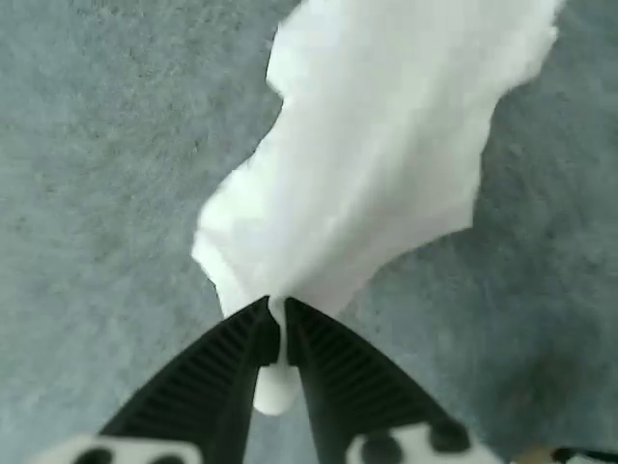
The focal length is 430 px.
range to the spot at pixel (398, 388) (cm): 9.3
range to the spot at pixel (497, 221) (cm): 24.8
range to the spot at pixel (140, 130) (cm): 31.5
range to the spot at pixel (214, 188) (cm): 29.8
